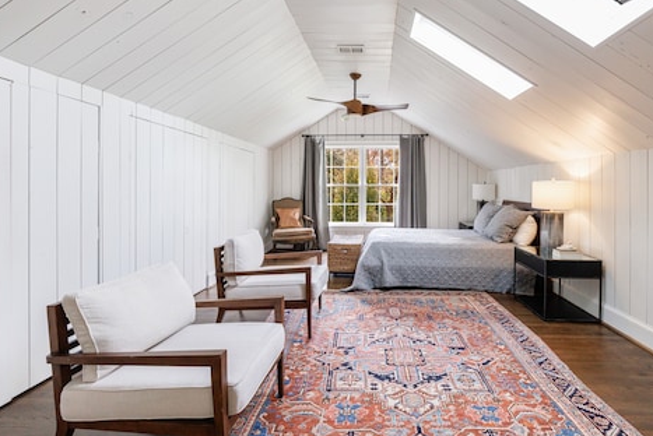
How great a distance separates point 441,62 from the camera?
359 cm

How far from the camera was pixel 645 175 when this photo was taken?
2785mm

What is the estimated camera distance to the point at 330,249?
524 centimetres

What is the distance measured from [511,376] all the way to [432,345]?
24.5 inches

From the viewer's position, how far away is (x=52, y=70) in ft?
8.54

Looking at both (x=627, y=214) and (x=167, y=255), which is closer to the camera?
(x=627, y=214)

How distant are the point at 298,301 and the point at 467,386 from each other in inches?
55.2

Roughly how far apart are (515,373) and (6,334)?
2858mm

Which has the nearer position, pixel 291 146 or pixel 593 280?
pixel 593 280

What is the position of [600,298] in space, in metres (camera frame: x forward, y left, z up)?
(3.37, -2.38, -0.70)

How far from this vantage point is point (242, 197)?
20.5ft

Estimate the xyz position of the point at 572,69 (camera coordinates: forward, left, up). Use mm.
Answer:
(2314, -1497, 903)

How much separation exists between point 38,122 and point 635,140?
3870mm

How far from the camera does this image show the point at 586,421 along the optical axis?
1932 mm

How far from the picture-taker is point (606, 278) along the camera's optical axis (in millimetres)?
3352

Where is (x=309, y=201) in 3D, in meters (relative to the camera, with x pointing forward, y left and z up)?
(7.50, 0.26, 0.30)

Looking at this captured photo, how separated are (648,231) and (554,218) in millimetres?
1442

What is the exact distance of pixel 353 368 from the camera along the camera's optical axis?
2651 mm

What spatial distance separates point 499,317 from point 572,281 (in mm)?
1058

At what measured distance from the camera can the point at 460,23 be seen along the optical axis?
8.62ft

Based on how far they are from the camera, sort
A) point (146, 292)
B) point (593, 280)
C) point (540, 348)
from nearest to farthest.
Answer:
1. point (146, 292)
2. point (540, 348)
3. point (593, 280)

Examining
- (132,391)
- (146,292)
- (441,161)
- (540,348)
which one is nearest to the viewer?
(132,391)
